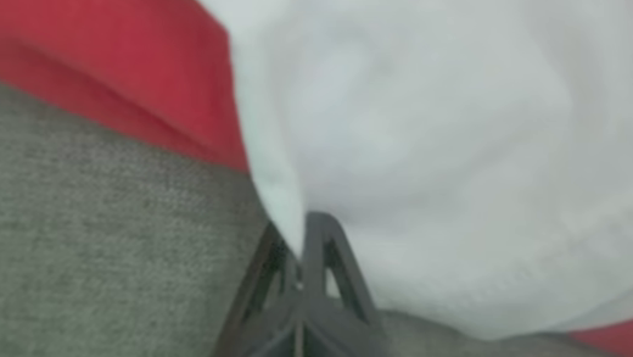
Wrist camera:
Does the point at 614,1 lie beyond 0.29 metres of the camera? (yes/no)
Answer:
No
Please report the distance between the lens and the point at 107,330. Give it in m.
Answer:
0.095
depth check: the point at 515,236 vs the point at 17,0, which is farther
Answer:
point at 515,236
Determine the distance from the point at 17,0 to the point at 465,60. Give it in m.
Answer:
0.078
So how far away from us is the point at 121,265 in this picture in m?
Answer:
0.100
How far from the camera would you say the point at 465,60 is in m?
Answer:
0.114
